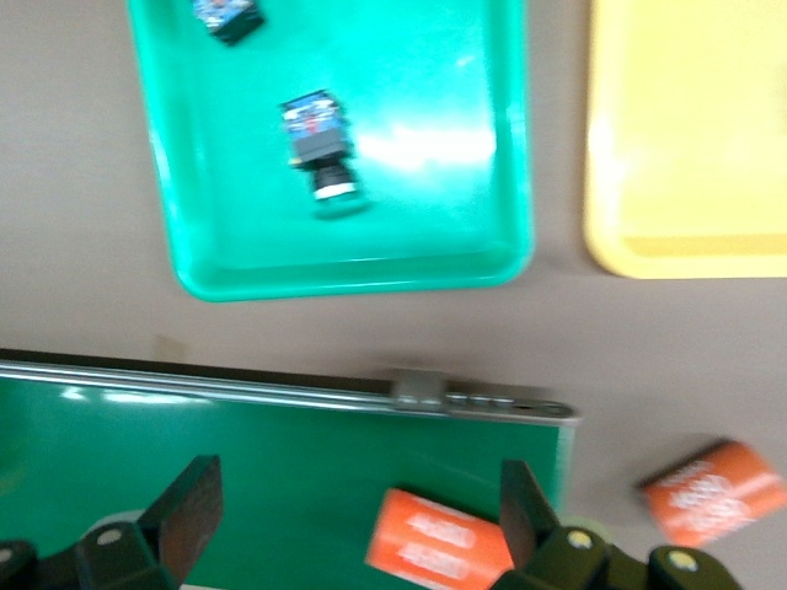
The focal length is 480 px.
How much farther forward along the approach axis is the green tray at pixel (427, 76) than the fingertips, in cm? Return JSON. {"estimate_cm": 17.9}
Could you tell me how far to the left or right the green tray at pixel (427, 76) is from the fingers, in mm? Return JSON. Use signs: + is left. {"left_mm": -33}
